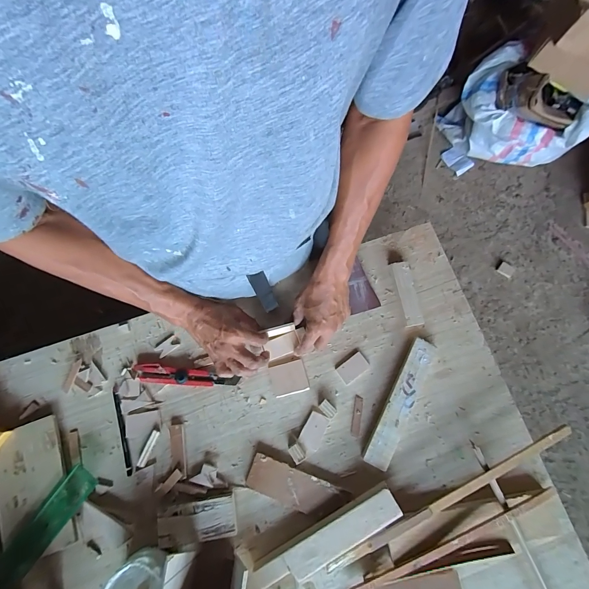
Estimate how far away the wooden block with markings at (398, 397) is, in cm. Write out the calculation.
Edge pixels: (427, 342), (373, 466)
True size ≈ 22.7 cm
Size in pixels = √((427 − 373)² + (466 − 342)²) = 135 px
Focal length ≈ 310 px
Depth = focal length × true size / size in pixels = 310 × 22.7 / 135 = 52.1 cm
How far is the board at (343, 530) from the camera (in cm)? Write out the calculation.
Edge pixels: (288, 569), (395, 499)
True size ≈ 19.2 cm
Size in pixels = √((395 − 288)² + (569 − 499)²) = 128 px
Depth = focal length × true size / size in pixels = 310 × 19.2 / 128 = 46.5 cm
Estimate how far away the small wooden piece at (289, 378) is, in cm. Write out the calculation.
Edge pixels: (270, 383), (306, 373)
True size ≈ 6.5 cm
Size in pixels = √((306 − 270)² + (383 − 373)²) = 37 px
Depth = focal length × true size / size in pixels = 310 × 6.5 / 37 = 54.5 cm
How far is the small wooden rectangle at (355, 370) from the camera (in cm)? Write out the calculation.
Edge pixels: (340, 378), (365, 358)
True size ≈ 5.6 cm
Size in pixels = √((365 − 340)² + (378 − 358)²) = 32 px
Depth = focal length × true size / size in pixels = 310 × 5.6 / 32 = 54.2 cm
